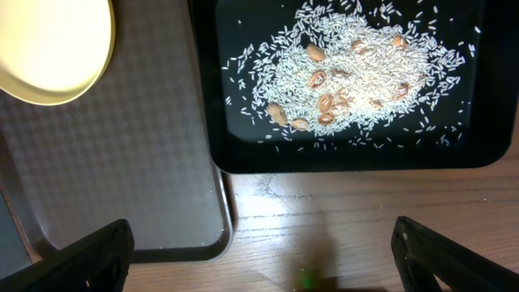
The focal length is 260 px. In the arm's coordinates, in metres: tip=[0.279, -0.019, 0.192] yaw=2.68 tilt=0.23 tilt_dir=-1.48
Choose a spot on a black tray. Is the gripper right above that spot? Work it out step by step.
Black tray: pixel (485, 90)
Spot straight below the gripper: (280, 134)
Gap right in the image ≈ 0.192 m
Gap up in the image ≈ 0.051 m
Image right, in the arm's axes = (cos(yaw), sin(yaw)) = (cos(2.68), sin(2.68)) = (-0.895, 0.445)
Image up, in the arm's axes = (-sin(yaw), cos(yaw)) = (-0.445, -0.895)
Move = gap right × image right + gap up × image up = 0.192 × (-0.895, 0.445) + 0.051 × (-0.445, -0.895) = (-0.195, 0.040) m
Goal = tip + move = (0.279, -0.019) + (-0.195, 0.040) = (0.084, 0.021) m
Length of the move = √((-0.195)² + 0.040²) = 0.199 m
Lined up (within 0.02 m)? 0.199 ≥ 0.02, so no
